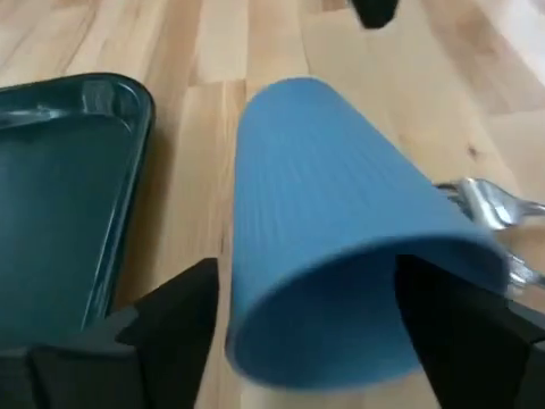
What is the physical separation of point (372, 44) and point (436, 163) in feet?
0.393

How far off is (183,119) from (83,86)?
7.4cm

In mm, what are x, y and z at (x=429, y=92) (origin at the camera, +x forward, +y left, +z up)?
(225, -96, 69)

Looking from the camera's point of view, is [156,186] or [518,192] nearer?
[518,192]

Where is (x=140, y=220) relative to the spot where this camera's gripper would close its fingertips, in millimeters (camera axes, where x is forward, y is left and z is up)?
(87, 81, 11)

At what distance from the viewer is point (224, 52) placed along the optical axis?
0.950 feet

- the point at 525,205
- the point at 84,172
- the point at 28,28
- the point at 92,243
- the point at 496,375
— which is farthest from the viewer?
the point at 28,28

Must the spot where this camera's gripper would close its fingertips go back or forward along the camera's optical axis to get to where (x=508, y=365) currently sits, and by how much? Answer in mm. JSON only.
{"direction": "back", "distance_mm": 48}

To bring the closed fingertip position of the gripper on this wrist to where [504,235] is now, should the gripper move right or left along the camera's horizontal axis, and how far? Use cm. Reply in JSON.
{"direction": "right", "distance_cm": 9.2}

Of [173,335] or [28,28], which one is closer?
[173,335]

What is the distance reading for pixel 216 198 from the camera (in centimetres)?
20.0

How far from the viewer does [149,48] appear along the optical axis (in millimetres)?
314

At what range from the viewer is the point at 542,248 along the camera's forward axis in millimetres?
155

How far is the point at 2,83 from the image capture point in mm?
314

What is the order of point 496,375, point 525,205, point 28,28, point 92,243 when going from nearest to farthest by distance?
point 496,375 → point 525,205 → point 92,243 → point 28,28

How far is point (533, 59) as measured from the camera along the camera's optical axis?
23.0 centimetres

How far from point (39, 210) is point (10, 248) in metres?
0.026

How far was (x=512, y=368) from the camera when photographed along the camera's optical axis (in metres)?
0.060

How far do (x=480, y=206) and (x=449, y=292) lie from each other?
94 millimetres

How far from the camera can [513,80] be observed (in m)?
0.221

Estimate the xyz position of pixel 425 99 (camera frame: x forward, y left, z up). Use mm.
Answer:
(222, -92, 63)

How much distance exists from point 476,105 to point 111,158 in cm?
22.2

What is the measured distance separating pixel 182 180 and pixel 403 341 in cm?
14.5

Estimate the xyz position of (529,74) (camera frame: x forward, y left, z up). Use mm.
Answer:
(222, -156, 79)

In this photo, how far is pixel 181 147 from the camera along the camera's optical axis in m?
0.229

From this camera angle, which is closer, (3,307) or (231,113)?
(3,307)

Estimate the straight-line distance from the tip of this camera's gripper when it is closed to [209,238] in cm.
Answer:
8.6
